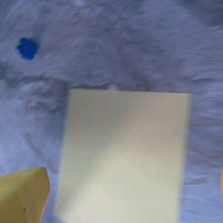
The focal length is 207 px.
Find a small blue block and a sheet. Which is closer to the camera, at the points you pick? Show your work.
Small blue block: at (27, 48), depth ~ 39.3 cm
Sheet: at (124, 156), depth ~ 25.4 cm
Compare the depths: 25.4 < 39.3
Closer to the camera: sheet
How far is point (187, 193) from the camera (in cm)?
20.5
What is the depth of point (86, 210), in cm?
27.9
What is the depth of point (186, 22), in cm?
22.9
